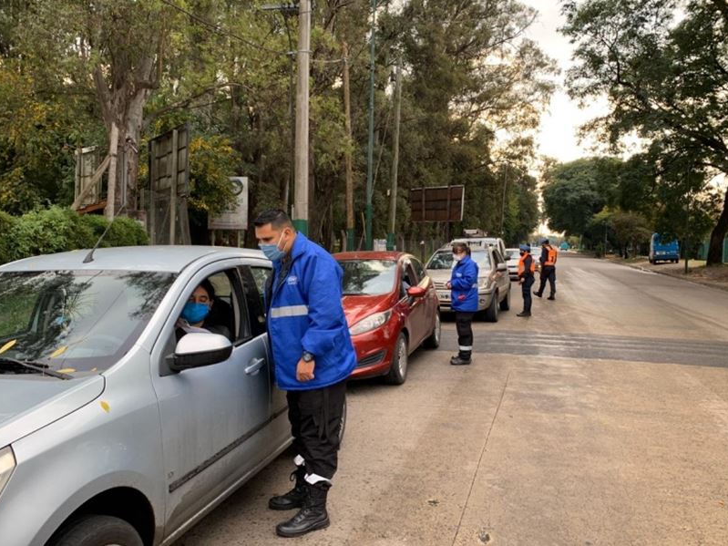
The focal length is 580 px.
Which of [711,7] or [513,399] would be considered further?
[711,7]

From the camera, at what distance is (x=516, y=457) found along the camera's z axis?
4649mm

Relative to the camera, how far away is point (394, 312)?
6849 millimetres

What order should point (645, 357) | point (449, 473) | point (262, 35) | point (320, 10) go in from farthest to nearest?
1. point (320, 10)
2. point (262, 35)
3. point (645, 357)
4. point (449, 473)

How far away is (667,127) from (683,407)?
23563 millimetres

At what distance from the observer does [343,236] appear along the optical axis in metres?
33.7

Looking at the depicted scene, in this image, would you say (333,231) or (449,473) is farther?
(333,231)

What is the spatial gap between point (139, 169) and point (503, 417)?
661 inches

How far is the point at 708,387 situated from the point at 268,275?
569 cm

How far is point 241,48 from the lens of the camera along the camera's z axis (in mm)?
14902

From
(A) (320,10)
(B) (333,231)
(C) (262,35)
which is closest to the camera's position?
(C) (262,35)

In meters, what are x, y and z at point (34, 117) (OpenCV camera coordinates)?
(-9.15, -4.32, 16.03)

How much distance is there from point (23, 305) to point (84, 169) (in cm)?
1770

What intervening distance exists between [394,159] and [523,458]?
1921 cm

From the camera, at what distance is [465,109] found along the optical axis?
124 feet

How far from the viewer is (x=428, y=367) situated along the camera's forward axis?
315 inches

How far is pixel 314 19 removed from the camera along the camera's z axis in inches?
836

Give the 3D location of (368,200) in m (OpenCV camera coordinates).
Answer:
(0.17, -2.61, 20.99)

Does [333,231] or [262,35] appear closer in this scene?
[262,35]

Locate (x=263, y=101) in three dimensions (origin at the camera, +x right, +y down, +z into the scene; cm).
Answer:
(-308, -527, 1780)

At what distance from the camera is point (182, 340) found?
2786 mm

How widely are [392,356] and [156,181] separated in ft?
37.5

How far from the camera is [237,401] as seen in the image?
328 centimetres
